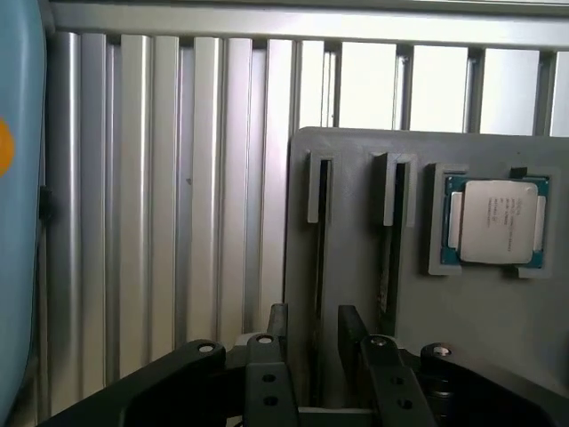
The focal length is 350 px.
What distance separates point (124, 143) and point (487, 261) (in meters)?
0.207

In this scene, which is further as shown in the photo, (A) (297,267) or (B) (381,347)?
(A) (297,267)

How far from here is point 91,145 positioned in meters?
0.199

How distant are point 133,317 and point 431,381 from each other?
168 mm

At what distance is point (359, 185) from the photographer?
0.191 metres

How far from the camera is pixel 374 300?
0.194 metres

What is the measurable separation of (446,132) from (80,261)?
0.220m

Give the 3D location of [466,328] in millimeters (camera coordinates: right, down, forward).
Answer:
(102, 62, 194)

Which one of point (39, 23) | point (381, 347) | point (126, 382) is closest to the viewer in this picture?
point (126, 382)

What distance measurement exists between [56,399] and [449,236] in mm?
243

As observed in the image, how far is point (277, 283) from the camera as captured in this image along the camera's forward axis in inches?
7.92

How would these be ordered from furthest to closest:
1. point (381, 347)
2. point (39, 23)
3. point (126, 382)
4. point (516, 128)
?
point (516, 128), point (39, 23), point (381, 347), point (126, 382)

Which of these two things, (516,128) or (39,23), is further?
(516,128)

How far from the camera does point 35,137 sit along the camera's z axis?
0.528ft

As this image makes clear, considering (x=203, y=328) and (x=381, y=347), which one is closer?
(x=381, y=347)

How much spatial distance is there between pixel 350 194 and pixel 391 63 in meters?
0.078

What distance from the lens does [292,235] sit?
19.7 centimetres

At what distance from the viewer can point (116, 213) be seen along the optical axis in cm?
20.2

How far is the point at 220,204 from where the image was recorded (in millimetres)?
201

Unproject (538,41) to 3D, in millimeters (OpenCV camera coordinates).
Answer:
(143, -99, 194)

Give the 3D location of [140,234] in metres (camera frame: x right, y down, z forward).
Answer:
(-0.082, 0.010, 0.201)

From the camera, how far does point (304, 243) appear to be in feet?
0.643

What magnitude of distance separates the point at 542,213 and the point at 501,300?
52 millimetres
